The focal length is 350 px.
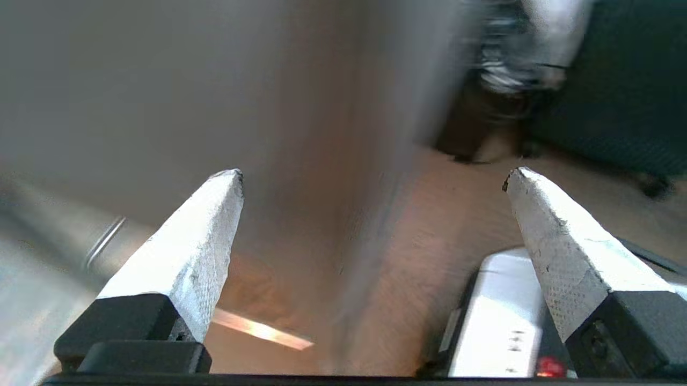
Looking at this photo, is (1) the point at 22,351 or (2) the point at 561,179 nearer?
(1) the point at 22,351

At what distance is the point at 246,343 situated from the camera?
648 millimetres

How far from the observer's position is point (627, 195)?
0.88 metres

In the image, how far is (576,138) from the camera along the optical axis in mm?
836

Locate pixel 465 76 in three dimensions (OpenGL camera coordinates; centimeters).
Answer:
(26.0, 26.2, -74.4)

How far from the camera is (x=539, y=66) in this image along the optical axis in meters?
0.71

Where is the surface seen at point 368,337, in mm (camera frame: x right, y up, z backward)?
(49, -273, -686)

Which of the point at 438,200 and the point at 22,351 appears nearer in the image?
the point at 22,351

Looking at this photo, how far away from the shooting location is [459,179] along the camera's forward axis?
2.932ft

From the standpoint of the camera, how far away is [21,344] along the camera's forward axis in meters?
0.61

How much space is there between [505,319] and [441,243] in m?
0.30

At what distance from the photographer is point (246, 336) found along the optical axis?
0.66 metres

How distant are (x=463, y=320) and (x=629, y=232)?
597mm

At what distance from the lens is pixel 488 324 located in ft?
1.66

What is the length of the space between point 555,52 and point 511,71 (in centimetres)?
8.8

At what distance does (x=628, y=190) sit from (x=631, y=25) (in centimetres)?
43.6

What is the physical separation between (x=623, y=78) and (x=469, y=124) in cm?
30.4

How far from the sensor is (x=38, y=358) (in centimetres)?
60.2

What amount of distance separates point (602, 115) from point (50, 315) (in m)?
1.20

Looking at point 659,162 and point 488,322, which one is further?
point 659,162

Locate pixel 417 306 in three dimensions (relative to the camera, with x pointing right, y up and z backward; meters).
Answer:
(0.152, -0.223, -0.718)
